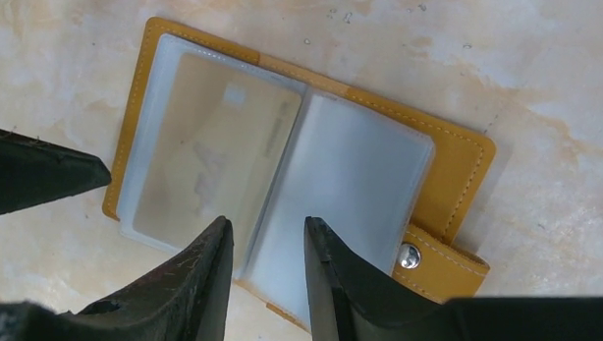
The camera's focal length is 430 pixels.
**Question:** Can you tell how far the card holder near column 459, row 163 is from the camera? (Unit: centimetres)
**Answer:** 15.7

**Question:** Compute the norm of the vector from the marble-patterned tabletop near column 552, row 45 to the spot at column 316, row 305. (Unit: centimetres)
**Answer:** 12.0

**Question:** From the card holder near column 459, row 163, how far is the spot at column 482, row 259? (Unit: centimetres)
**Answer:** 3.9

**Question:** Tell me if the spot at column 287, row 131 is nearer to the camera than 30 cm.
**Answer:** Yes

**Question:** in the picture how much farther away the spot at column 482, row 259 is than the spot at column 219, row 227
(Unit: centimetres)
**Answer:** 3.3

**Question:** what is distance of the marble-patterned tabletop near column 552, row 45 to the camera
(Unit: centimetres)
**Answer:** 14.9

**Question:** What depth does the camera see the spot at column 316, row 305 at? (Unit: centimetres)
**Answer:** 11.2

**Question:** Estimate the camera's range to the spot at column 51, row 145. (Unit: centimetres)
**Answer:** 15.3

